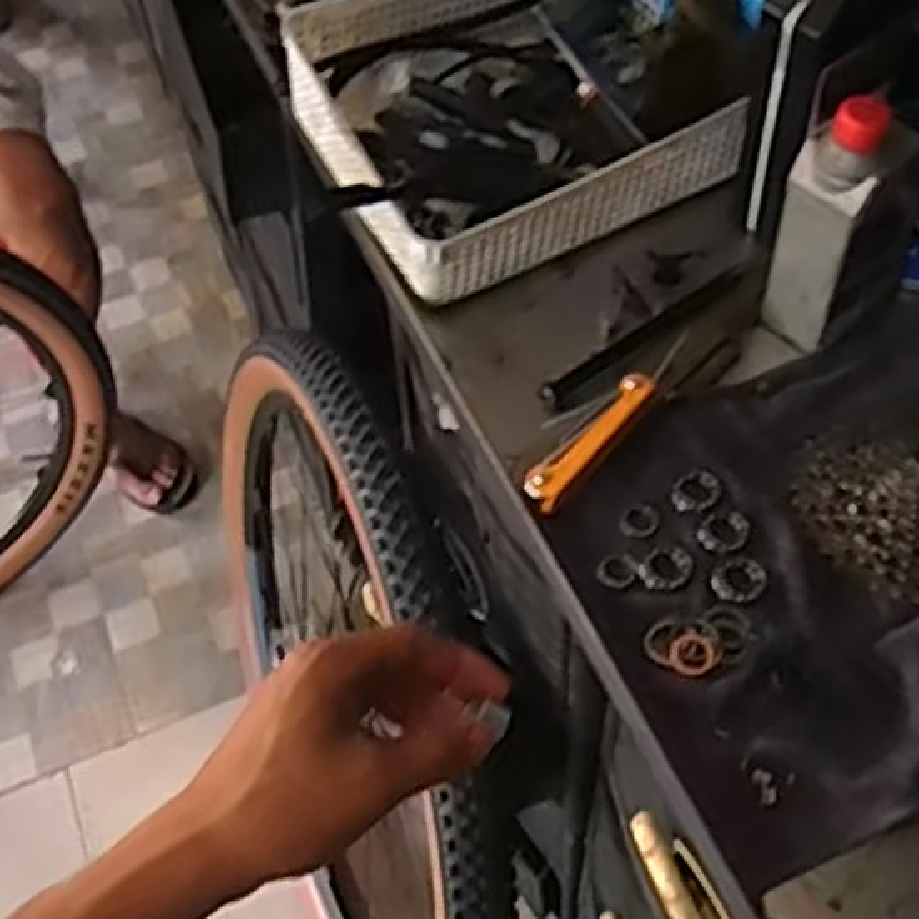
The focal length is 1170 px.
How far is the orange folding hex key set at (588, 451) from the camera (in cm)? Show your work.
Edge pixels: (645, 374), (532, 503)
Actual size ≈ 10.5 cm
Size in the image = √((645 − 532)² + (503 − 374)²) = 171 px
Depth = focal length × actual size ÷ size in the image = 1170 × 10.5 ÷ 171 = 71.8 cm
